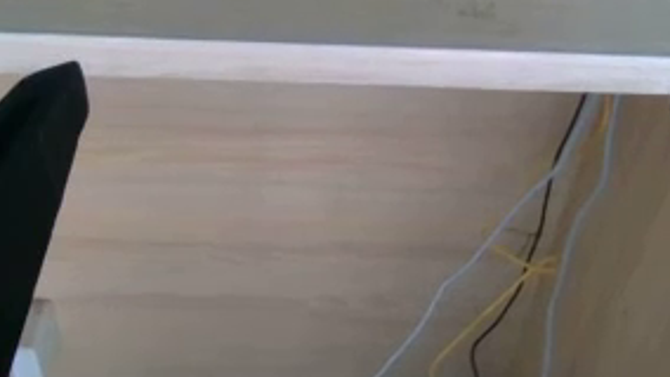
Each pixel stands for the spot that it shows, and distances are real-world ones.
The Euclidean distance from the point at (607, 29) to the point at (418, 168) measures 68.3 cm.
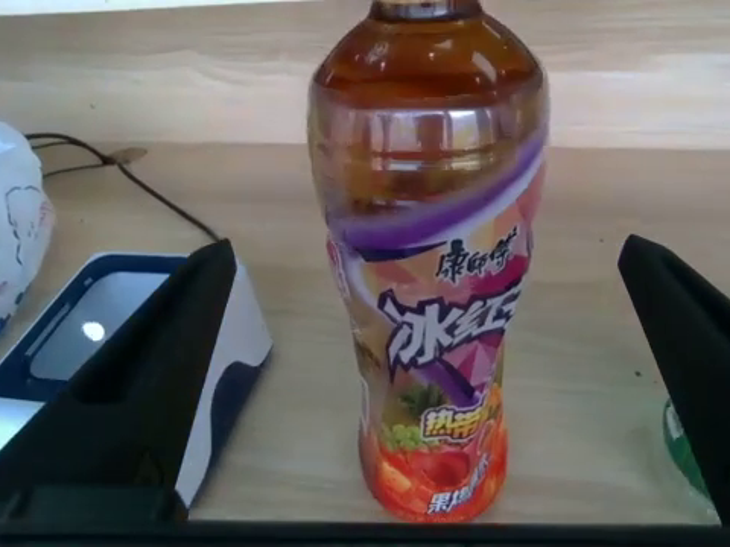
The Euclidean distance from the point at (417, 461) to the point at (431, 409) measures 3.1 cm.
